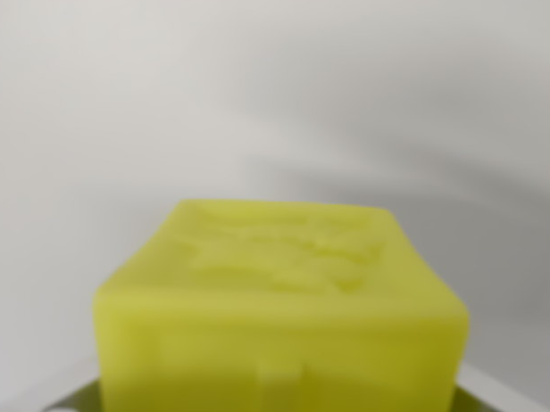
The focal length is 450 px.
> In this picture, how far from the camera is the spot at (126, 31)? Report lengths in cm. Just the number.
17.6
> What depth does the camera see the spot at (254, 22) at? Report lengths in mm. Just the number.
174
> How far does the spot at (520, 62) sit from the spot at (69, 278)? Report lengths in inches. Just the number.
8.3
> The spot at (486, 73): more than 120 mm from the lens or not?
yes
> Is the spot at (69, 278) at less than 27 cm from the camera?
yes
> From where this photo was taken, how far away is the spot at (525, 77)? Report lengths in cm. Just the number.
17.9
